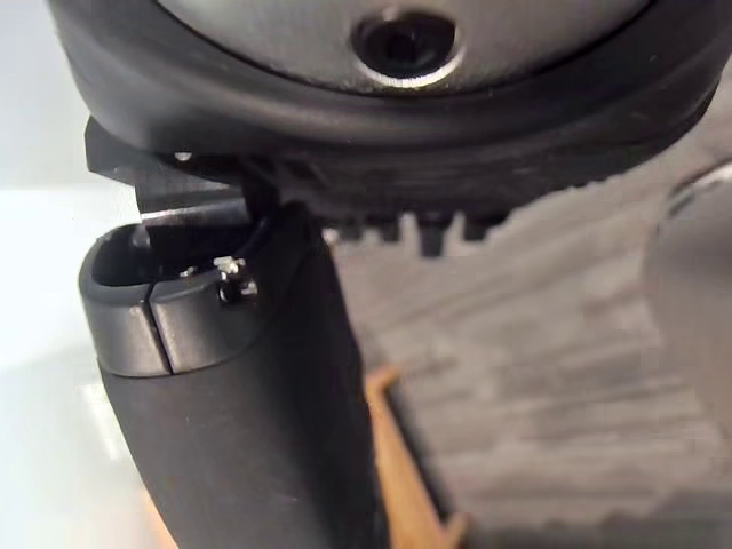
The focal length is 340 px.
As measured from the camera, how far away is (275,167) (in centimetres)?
6.0

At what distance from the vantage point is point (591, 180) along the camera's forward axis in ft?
0.222

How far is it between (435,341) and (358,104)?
746mm

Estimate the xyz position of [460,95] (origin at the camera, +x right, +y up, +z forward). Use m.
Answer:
(0.013, 0.026, 0.050)

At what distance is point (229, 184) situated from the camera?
0.187 ft

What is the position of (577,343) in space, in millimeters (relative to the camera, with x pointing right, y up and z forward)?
(346, -109, 586)

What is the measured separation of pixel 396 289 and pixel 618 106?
2.426 ft

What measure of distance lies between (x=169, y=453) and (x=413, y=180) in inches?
2.53

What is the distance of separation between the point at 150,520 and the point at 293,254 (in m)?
0.974

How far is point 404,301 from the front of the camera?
30.78 inches

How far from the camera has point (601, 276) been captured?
0.536 m

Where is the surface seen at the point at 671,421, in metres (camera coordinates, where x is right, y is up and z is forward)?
(0.467, -0.222, 0.534)

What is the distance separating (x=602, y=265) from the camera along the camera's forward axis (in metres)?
0.531

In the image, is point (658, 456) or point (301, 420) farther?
point (658, 456)

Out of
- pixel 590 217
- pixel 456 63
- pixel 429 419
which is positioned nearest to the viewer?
pixel 456 63

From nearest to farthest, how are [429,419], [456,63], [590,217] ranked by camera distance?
[456,63], [590,217], [429,419]

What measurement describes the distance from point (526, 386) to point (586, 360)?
0.400 feet

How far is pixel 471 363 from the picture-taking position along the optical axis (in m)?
0.724

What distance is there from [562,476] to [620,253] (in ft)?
1.473

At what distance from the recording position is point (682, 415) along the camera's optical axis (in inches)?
20.62

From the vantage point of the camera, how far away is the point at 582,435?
2.053 ft

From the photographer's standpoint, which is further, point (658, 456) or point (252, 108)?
point (658, 456)
